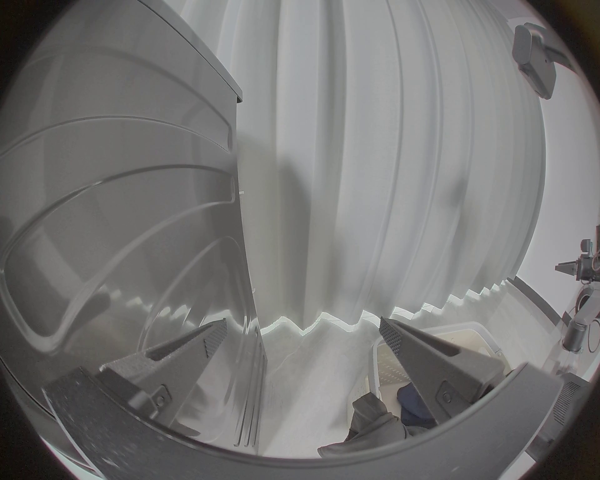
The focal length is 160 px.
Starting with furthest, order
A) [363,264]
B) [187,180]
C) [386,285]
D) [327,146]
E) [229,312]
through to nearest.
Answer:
[386,285] → [363,264] → [327,146] → [229,312] → [187,180]

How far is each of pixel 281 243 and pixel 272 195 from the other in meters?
0.163

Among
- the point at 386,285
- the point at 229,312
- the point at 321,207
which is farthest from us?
the point at 386,285

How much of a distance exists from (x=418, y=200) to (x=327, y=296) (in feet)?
1.765

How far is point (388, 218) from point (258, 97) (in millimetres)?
517

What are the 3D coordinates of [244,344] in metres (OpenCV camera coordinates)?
(-0.118, 0.224, 0.301)

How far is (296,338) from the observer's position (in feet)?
2.166

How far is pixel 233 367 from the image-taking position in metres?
0.226

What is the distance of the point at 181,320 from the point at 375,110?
0.617m

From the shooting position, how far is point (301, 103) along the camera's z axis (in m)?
0.351

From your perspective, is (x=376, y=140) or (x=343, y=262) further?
(x=343, y=262)

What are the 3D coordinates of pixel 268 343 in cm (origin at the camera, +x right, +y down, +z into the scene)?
(-13.4, 45.5, 63.0)

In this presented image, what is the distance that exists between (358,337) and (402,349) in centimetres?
73.9

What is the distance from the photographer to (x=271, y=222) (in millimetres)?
506

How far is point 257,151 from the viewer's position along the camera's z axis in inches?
15.97

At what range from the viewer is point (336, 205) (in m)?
0.535

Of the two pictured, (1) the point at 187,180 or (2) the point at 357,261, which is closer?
(1) the point at 187,180

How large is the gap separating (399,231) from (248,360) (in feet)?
2.072

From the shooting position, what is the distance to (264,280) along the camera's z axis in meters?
0.561

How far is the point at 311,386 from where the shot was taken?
463mm

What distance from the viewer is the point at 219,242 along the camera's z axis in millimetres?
219

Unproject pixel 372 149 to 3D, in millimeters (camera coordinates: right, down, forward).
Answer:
(218, -270, 423)

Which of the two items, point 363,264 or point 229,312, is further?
point 363,264
